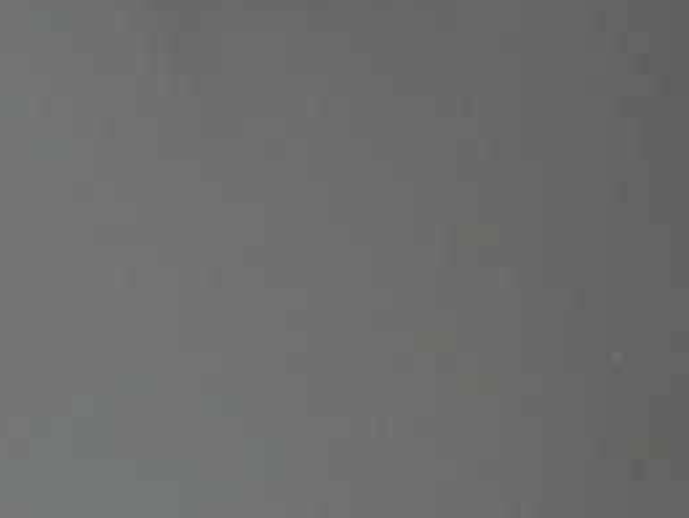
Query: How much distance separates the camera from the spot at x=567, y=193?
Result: Approx. 0.402m.
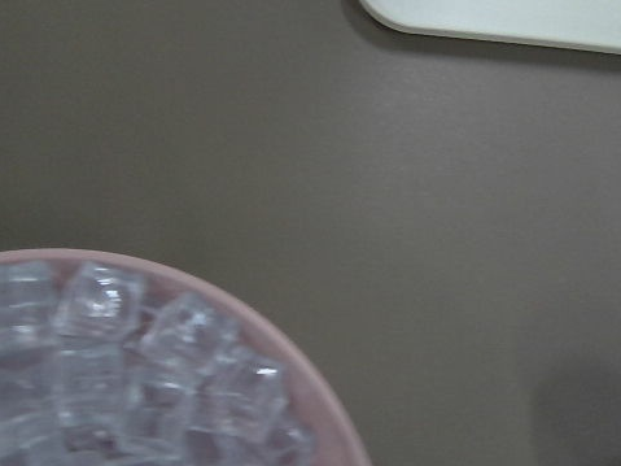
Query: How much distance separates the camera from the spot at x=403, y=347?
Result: Approx. 0.274m.
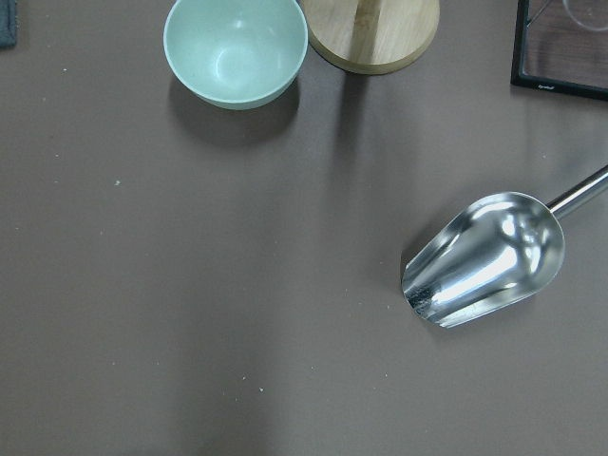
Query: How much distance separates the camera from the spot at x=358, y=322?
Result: Approx. 0.422m.
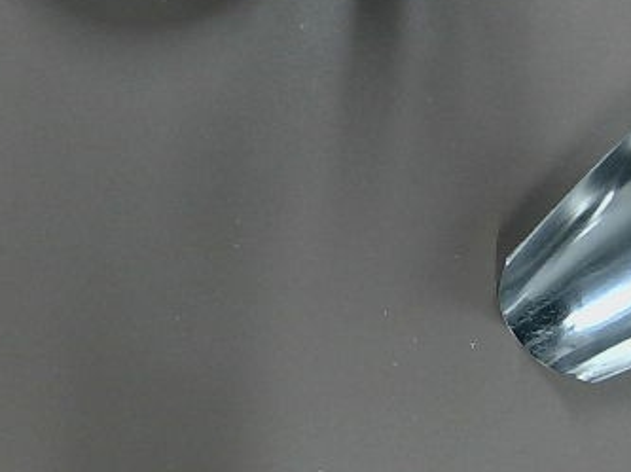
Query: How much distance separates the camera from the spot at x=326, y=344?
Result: Approx. 0.415m.
